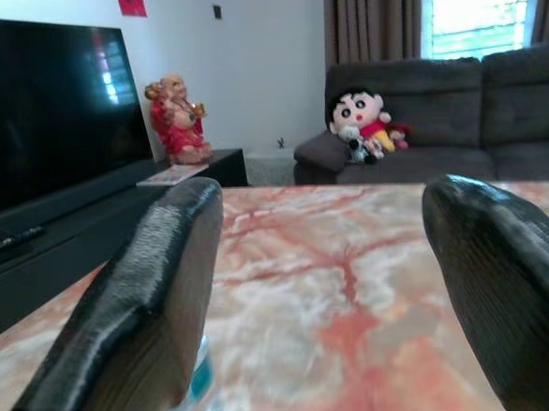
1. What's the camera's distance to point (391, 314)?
14.1 in
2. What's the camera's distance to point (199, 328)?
3.0 in
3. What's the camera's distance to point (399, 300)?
14.8 in
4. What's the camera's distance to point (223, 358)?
13.0 in
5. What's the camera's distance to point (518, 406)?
2.7 in
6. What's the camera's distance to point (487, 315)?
2.9 in
